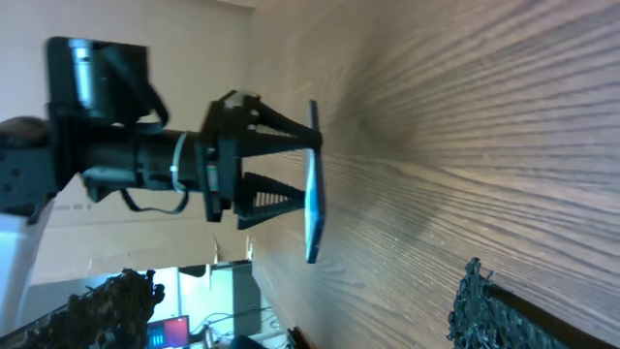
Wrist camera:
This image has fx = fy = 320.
> What's the depth to the spot at pixel [381, 113]? Use millimetres.
359
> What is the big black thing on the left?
a robot arm with a gripper
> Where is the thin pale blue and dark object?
It is next to the tips of the black gripper's jaws.
> What's the length of the vector from the spot at pixel [409, 38] to the pale beige wall seen at [174, 19]? Use millimetres.
763
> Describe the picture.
A black robot arm with a gripper reaches towards a thin, pale blue and dark object over a wood-grain surface, with a pale room behind.
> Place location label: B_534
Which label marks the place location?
B_534
> Camera-to-pale beige wall seen at [174, 19] range? Use millimetres.
850
